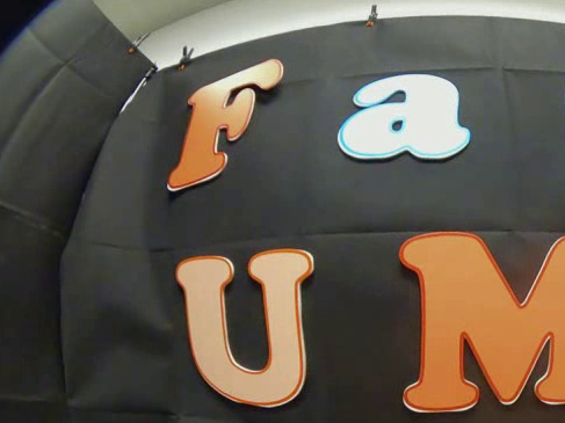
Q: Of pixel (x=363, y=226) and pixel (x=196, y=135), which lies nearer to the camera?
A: pixel (x=363, y=226)
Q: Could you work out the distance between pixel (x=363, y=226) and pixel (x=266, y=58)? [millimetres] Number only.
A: 558
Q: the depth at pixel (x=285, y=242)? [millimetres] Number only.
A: 655
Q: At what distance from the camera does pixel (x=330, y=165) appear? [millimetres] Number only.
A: 674
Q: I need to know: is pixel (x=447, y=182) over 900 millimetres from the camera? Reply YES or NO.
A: NO
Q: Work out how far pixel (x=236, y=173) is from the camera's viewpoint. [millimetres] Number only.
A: 752
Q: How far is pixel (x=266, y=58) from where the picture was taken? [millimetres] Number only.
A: 855
